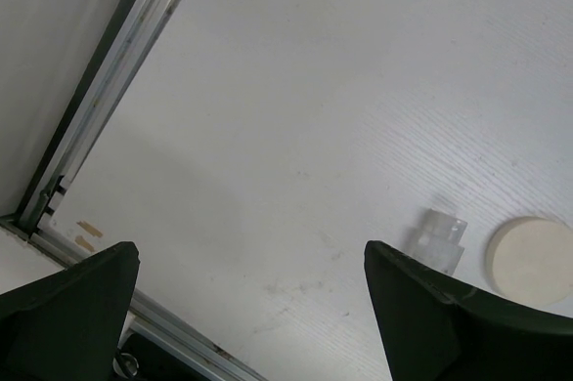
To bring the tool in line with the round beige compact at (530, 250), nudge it right.
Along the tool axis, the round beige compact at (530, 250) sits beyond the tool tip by 12 cm.
